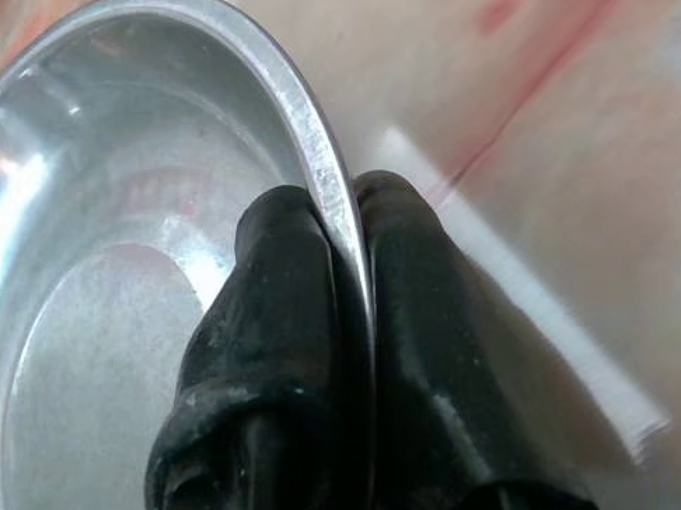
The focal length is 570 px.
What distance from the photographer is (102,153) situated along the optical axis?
16.2 cm

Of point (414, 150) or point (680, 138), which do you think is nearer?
point (680, 138)

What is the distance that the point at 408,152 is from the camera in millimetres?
141

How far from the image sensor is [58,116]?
162 mm

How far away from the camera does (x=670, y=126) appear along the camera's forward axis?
109mm

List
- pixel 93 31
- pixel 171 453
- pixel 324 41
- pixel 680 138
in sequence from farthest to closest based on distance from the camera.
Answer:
pixel 324 41 → pixel 93 31 → pixel 680 138 → pixel 171 453

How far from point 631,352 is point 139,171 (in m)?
0.126

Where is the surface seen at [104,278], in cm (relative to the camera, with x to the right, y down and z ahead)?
(-6.6, 0.6, 15.5)

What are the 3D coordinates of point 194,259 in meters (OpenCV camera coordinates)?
(-0.036, 0.001, 0.136)

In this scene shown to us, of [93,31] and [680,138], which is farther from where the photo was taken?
[93,31]

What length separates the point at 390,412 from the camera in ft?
0.201

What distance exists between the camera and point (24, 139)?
0.552ft

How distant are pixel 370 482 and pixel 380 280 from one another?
23 millimetres

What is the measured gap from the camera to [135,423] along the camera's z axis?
0.133 metres

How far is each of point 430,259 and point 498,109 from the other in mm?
76

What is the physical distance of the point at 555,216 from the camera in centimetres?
11.5

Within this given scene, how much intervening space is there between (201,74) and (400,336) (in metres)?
0.088

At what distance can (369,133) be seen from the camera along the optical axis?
0.150m

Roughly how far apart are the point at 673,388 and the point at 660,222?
0.029 m

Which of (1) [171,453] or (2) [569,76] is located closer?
(1) [171,453]

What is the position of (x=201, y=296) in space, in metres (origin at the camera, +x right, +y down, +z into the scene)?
(-0.033, 0.010, 0.131)

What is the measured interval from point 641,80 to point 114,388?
138mm

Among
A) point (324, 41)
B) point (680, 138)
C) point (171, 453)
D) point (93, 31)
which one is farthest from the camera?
point (324, 41)
